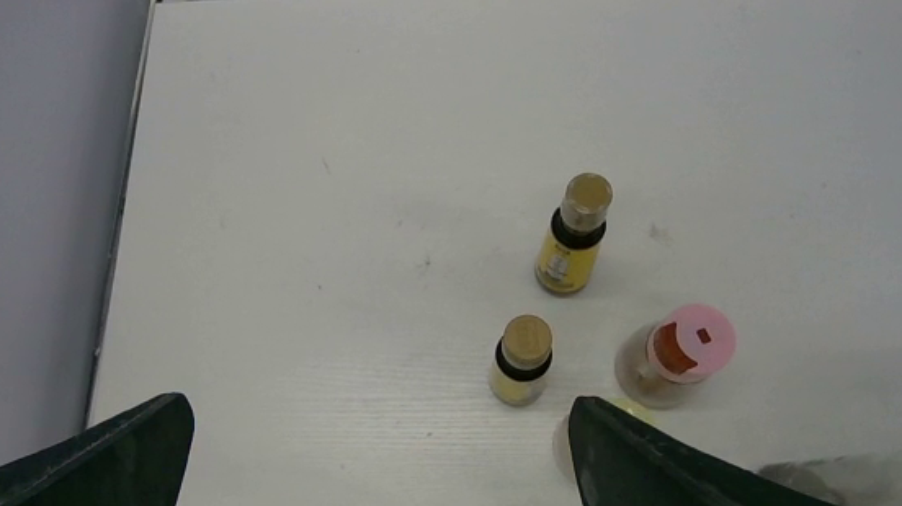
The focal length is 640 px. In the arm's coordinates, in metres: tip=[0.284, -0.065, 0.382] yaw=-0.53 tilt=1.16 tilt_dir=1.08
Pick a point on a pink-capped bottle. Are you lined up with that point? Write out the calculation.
Pink-capped bottle: at (677, 351)
Spot straight below the gripper: (441, 484)
Offset right in the picture ~ 0.153 m
Offset up in the picture ~ 0.075 m
Picture right, in the arm's axes = (cos(yaw), sin(yaw)) = (cos(-0.53), sin(-0.53)) = (0.863, -0.506)
Picture up, in the arm's axes = (-sin(yaw), cos(yaw)) = (0.506, 0.863)
Move = offset right * picture right + offset up * picture up = 0.153 * (0.863, -0.506) + 0.075 * (0.506, 0.863) = (0.170, -0.013) m
Target = tip + move = (0.284, -0.065) + (0.170, -0.013) = (0.454, -0.078) m
Length of the move = sqrt(0.170**2 + (-0.013)**2) = 0.170 m
Lined up (within 0.02 m)? 0.170 >= 0.02, so no
